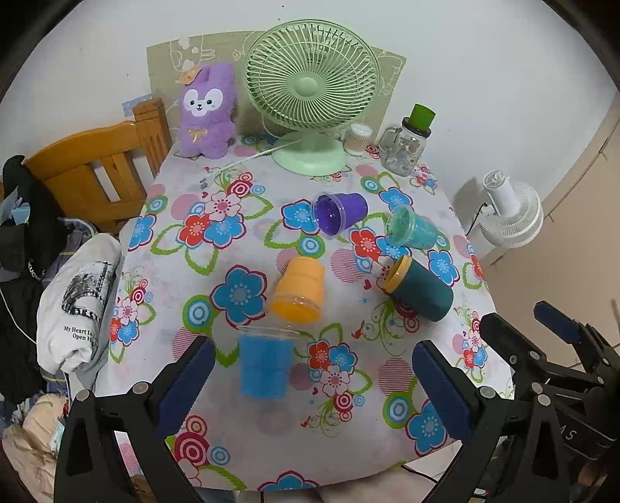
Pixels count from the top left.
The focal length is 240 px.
farther object (the spot at pixel (233, 388) | the spot at pixel (456, 234))	spot at pixel (456, 234)
the spot at pixel (368, 261) z distance from camera (inches)	15.5
straight-line distance the spot at pixel (408, 178) to the spot at pixel (456, 234) (inches)	7.4
point-to-point distance the spot at pixel (233, 388)–the spot at pixel (368, 261) (inches)	11.3
3D dist the spot at pixel (130, 259) to the spot at pixel (440, 210) (inches)	26.0
